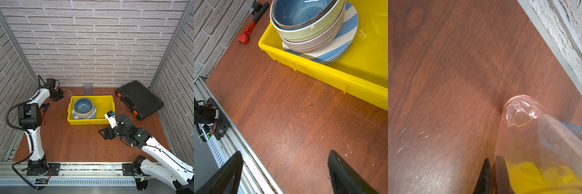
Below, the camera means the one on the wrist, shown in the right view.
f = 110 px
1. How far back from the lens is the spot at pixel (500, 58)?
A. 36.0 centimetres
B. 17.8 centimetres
B. 17.8 centimetres
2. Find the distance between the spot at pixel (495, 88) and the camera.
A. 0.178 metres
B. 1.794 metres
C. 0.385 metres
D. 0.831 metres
A. 0.178 metres
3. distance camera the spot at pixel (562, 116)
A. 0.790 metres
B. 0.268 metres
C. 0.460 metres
B. 0.268 metres
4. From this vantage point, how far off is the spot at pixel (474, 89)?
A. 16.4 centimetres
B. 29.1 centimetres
A. 16.4 centimetres
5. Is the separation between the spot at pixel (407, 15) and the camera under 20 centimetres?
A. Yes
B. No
A. Yes
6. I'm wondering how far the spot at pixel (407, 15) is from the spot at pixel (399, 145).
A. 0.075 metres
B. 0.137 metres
B. 0.137 metres
